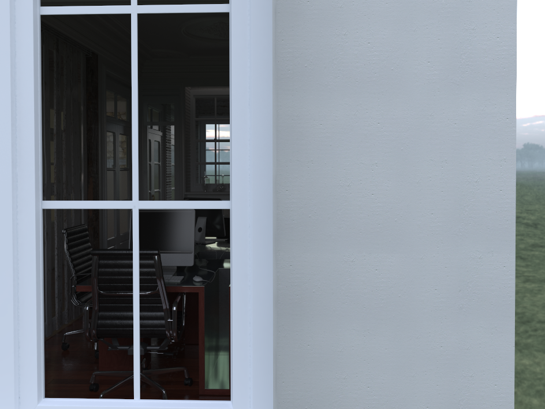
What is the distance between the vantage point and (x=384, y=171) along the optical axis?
1503 mm

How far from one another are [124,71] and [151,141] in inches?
61.6

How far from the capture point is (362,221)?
59.7 inches

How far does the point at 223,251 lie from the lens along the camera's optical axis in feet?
16.2

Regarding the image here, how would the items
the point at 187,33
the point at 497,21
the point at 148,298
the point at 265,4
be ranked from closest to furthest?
the point at 265,4 → the point at 497,21 → the point at 148,298 → the point at 187,33

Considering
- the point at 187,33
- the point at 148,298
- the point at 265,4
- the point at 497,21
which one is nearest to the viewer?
the point at 265,4

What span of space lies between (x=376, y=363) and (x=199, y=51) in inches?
216

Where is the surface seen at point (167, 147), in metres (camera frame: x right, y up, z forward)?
(-1.77, 0.97, 8.58)

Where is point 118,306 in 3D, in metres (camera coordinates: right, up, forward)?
(-0.98, -0.65, 3.29)

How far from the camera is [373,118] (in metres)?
1.49

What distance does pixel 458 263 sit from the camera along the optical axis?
1.51 m

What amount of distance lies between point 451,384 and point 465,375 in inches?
1.8

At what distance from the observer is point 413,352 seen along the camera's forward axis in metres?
1.53

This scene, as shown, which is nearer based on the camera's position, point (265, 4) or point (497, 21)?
point (265, 4)

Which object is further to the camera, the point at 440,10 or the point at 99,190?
the point at 99,190

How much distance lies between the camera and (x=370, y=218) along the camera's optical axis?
151cm

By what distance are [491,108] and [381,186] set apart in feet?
1.28

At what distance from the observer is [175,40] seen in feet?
19.1

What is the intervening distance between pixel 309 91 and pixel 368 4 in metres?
0.31

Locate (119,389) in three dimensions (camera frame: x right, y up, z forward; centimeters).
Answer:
(-105, -127, 359)

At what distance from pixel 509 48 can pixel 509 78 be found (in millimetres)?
89

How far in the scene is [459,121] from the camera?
1.48m

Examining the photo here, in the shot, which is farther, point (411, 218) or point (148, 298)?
point (148, 298)
